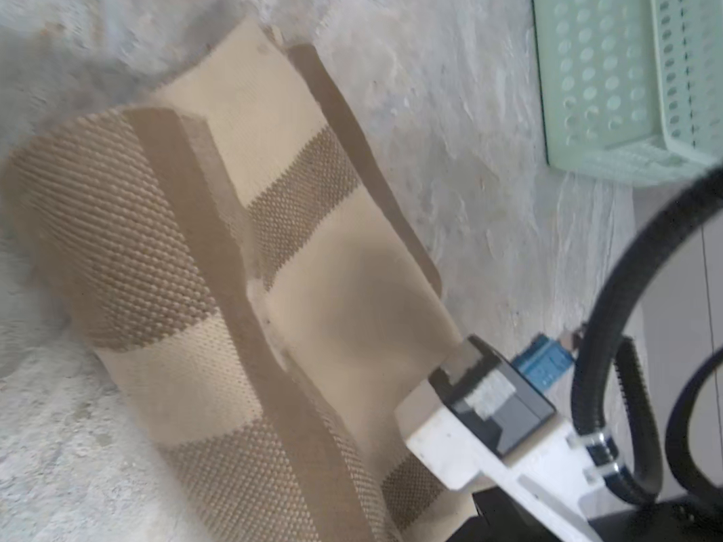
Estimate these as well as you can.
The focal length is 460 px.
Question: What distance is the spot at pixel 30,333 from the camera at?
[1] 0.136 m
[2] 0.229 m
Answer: 1

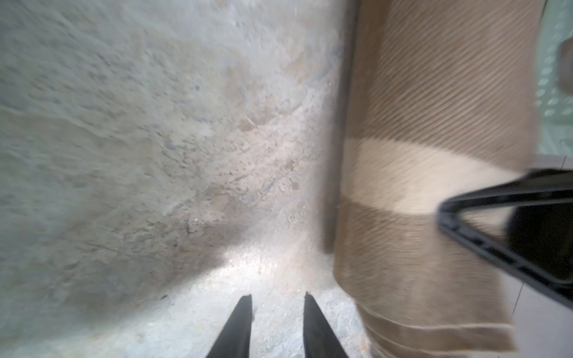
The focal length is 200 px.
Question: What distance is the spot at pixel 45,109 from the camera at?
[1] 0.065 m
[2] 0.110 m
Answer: 1

